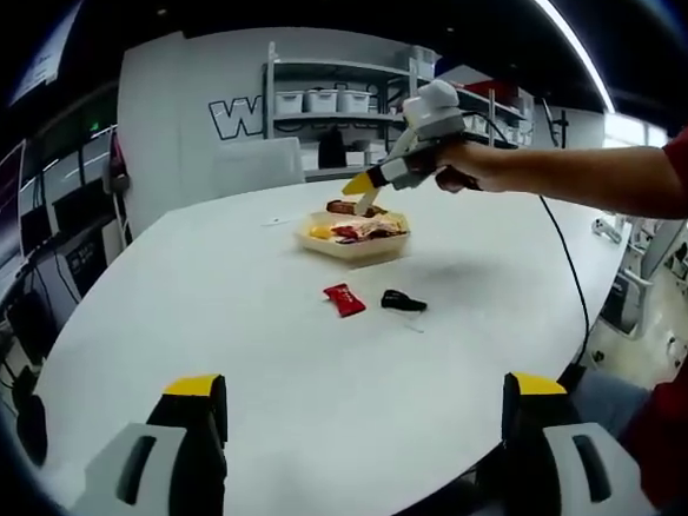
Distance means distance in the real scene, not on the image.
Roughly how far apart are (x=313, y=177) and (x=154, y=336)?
7.974ft

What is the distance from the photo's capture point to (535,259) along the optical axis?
36.7 centimetres

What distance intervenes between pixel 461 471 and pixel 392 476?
0.046 meters

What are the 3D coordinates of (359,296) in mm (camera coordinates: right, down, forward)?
(19, 46, 298)

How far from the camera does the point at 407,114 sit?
27.2 centimetres

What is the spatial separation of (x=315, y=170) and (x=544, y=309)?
2.318 meters

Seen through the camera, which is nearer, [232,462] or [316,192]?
[232,462]

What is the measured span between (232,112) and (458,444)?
287.0 cm

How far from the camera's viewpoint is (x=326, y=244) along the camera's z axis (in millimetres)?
381

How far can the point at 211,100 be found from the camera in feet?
6.362

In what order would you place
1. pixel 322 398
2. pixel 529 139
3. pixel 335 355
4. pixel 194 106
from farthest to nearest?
pixel 529 139
pixel 194 106
pixel 335 355
pixel 322 398

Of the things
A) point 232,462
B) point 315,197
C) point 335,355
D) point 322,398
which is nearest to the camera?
point 232,462

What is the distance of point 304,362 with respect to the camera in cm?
20.7

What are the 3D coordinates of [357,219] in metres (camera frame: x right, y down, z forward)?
(0.028, -0.082, 0.531)

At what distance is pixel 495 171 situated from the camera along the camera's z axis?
0.795 ft

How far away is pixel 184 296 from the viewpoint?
310 millimetres

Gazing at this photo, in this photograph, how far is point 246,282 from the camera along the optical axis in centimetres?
34.1

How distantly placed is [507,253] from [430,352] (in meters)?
0.304

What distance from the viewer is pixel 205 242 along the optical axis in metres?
0.513

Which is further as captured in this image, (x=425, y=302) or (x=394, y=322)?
(x=425, y=302)

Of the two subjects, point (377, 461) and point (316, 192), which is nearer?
point (377, 461)

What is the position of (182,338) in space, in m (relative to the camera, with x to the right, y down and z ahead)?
(-0.186, 0.088, 0.229)

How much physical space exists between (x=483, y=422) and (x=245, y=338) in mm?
232
